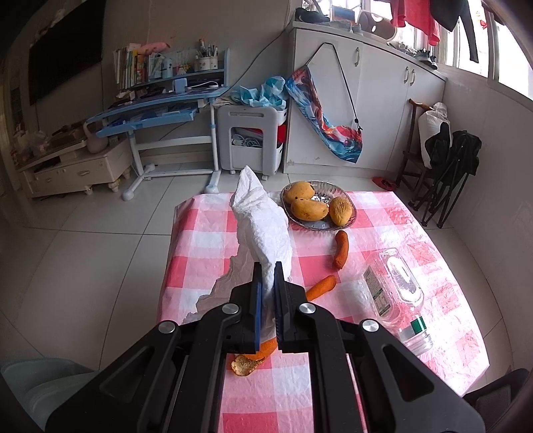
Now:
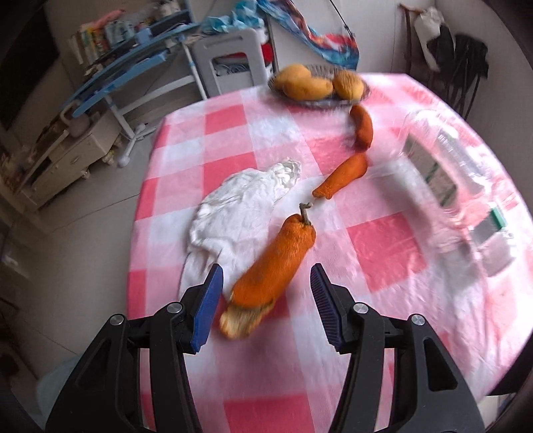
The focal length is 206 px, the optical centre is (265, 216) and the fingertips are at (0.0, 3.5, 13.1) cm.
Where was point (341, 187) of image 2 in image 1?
[314, 298]
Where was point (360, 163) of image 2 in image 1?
[331, 283]
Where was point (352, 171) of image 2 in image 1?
[324, 288]
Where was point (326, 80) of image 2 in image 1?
[324, 203]
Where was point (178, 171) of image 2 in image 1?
[204, 258]
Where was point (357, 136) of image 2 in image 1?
[334, 260]
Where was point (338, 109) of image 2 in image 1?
[328, 231]
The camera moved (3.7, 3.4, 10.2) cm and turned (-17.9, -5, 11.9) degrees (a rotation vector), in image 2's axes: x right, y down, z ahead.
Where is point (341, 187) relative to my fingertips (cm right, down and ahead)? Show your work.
In image 1: (314, 298)
Lens distortion: too large to triangulate
Depth ≈ 16.3 cm
Right of the camera ≈ 6.4 cm
Down from the camera ≈ -2.4 cm
Offset = (right, down, depth) − fingertips = (6.4, -2.4, 16.3) − (0.0, 3.5, 13.1) = (6.4, -5.9, 3.2) cm
Between the fingers? no
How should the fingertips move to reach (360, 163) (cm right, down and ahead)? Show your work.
In image 1: (331, 283)
Lens distortion: too large to triangulate
Depth ≈ 16.7 cm
Right of the camera ≈ 8.6 cm
Down from the camera ≈ -4.8 cm
Offset = (right, down, depth) − fingertips = (8.6, -4.8, 16.7) − (0.0, 3.5, 13.1) = (8.6, -8.3, 3.6) cm
Between the fingers? no
